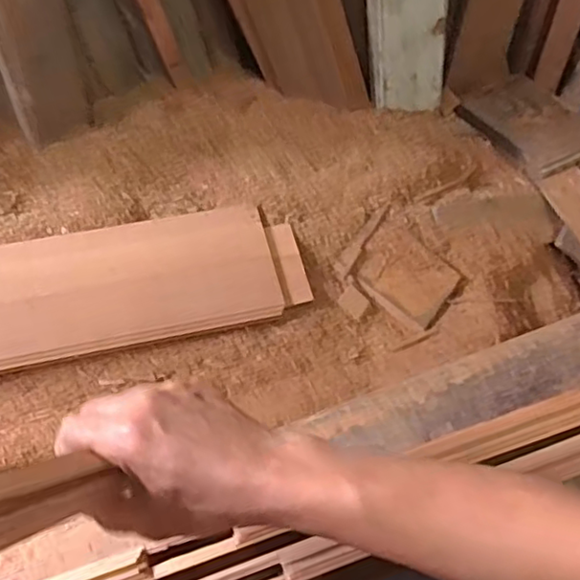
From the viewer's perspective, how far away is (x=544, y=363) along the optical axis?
784 millimetres

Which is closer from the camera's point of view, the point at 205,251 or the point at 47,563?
the point at 47,563

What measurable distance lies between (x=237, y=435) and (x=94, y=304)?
0.63m

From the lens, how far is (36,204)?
103.9 cm

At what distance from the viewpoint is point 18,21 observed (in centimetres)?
94.9

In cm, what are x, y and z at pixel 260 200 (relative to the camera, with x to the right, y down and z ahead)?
(-4.8, -14.3, 105.4)

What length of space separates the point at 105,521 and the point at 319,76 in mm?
950

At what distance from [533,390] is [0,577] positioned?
25.79 inches

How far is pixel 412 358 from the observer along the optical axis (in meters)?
1.02

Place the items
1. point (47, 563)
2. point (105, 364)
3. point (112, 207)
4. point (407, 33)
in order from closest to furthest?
point (47, 563), point (105, 364), point (112, 207), point (407, 33)

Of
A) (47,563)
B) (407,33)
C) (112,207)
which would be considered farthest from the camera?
(407,33)

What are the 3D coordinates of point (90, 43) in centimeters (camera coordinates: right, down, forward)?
(-34.1, -41.8, 112.1)

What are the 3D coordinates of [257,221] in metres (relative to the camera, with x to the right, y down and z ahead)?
(-0.052, -0.107, 1.038)

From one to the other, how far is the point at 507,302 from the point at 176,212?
0.57 metres

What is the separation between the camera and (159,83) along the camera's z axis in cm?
119.2

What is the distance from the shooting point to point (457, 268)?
1109mm

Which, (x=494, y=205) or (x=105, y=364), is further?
(x=494, y=205)

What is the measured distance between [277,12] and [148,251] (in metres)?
0.44

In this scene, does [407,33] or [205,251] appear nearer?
[205,251]

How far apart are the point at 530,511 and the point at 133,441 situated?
0.756 ft

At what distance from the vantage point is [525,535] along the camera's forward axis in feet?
1.19

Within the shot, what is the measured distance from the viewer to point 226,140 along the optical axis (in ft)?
3.72

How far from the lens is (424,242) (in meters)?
1.11
